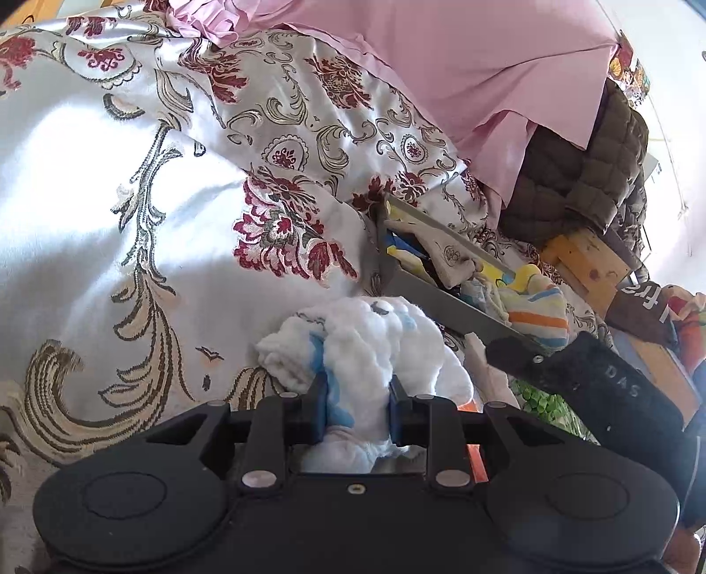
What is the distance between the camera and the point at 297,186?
13.57 inches

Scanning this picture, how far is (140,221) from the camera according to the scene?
13.0 cm

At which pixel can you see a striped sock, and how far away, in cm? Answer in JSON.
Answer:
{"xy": [538, 309], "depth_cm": 34.2}

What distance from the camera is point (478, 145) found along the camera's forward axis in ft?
2.553

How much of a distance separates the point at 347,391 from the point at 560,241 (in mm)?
877

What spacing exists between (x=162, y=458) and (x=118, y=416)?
0.050m

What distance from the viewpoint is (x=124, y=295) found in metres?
0.123

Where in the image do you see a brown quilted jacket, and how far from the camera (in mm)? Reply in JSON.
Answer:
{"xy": [574, 177], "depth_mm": 719}

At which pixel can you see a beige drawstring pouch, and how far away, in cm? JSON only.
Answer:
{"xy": [446, 256], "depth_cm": 33.6}

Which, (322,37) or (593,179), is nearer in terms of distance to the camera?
(322,37)

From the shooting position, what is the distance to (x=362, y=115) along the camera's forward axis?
0.531 meters

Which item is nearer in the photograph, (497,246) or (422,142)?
(422,142)

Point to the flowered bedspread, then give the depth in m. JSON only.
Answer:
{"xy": [133, 221], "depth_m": 0.125}

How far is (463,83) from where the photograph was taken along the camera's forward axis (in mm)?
855

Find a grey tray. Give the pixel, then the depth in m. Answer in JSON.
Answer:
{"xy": [441, 305], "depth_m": 0.325}

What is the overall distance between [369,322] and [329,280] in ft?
0.407

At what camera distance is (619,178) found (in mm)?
608

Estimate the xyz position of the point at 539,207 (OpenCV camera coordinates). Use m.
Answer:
(0.487, -0.260, 0.758)

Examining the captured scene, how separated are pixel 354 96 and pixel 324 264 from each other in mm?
447

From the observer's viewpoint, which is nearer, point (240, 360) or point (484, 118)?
point (240, 360)

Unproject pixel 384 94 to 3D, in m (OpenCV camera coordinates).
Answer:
(0.057, -0.446, 0.597)

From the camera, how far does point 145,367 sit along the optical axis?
4.41 inches
